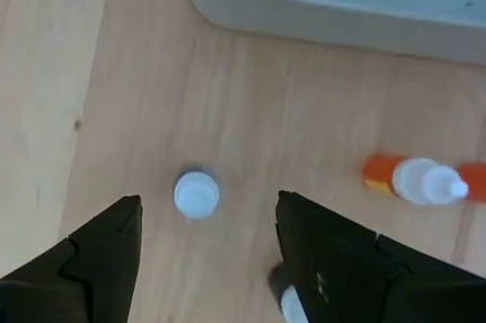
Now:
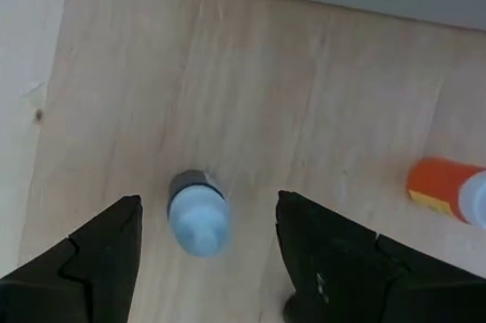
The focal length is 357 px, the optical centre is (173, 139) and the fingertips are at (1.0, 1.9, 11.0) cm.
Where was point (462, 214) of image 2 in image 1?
[399, 193]
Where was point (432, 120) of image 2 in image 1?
[380, 123]
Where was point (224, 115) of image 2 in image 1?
[217, 122]
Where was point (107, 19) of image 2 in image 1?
[128, 53]
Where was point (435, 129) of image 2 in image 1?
[383, 130]
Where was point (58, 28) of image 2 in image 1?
[92, 60]
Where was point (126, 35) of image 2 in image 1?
[143, 65]
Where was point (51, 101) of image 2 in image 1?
[86, 114]
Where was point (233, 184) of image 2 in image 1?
[226, 175]
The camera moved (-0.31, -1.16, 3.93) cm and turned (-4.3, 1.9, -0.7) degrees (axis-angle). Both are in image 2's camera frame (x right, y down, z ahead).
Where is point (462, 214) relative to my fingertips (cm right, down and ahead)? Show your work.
Same point in image 1: (399, 193)
Lens distortion: small
Without the rotation = (399, 193) rotated by (4.3, -1.9, 0.7) degrees = (380, 168)
Shift in x = 380 - 462 = -82 px
Pixels from centre = 380 - 173 = 207 px
Depth = (focal length * move right - pixels from centre * move ahead) / shift = (357 * (-0.31) - 207 * 3.93) / (-82) = (-110.67 - 813.51) / (-82) = -924.18 / (-82) = 11.3 cm
Right of the camera ≈ 9.3 cm
Down from the camera ≈ 2.4 cm
From the fingertips = (right, down, depth) - fingertips = (9.3, 2.4, 11.3) - (1.0, 1.9, 11.0) = (8.3, 0.5, 0.3) cm
Between the fingers? no
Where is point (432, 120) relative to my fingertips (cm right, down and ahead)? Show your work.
Same point in image 1: (380, 123)
Lens distortion: small
Without the rotation = (380, 123) rotated by (4.3, -1.9, 0.7) degrees = (366, 99)
Shift in x = 366 - 432 = -66 px
Pixels from centre = 366 - 173 = 193 px
Depth = (focal length * move right - pixels from centre * move ahead) / shift = (357 * (-0.31) - 193 * 3.93) / (-66) = (-110.67 - 758.49) / (-66) = -869.16 / (-66) = 13.2 cm
Right of the camera = (x - centre x) * depth / focal length = (432 - 173) * 13.2 / 357 = 9.6 cm
Down from the camera = (y - centre y) * depth / focal length = (120 - 139) * 13.2 / 357 = -0.7 cm
From the fingertips = (right, down, depth) - fingertips = (9.6, -0.7, 13.2) - (1.0, 1.9, 11.0) = (8.6, -2.6, 2.2) cm
Between the fingers? no
